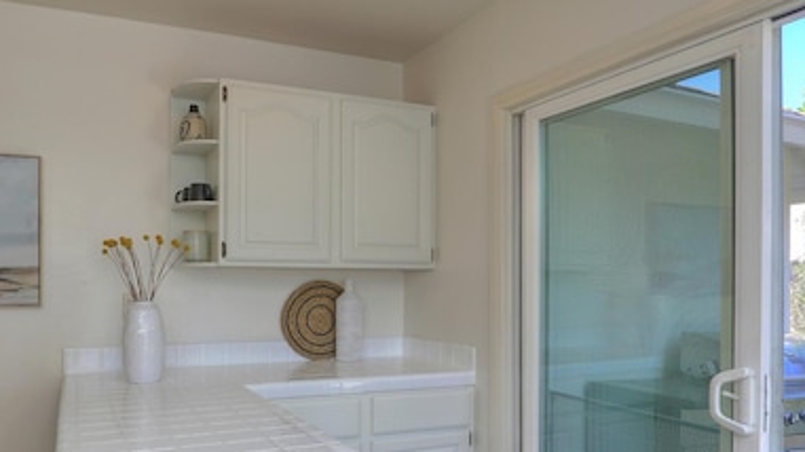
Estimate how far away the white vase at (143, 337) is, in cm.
253.1
